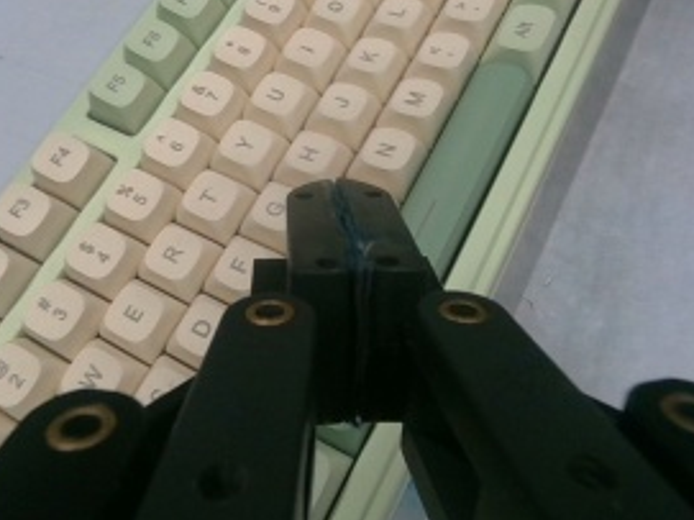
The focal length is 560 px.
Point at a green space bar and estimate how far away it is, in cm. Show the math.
Pixel: (487, 116)
Edge pixels: (435, 148), (493, 176)
Size in the image = √((493 − 435)² + (176 − 148)²) = 64 px
Physical size ≈ 1.7 cm
Distance = focal length × physical size / size in the image = 560 × 1.7 / 64 = 14.9 cm
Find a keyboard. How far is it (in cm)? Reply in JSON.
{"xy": [393, 73], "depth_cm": 16.5}
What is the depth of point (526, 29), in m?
0.162
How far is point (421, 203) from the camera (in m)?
0.145
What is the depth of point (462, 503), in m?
0.072
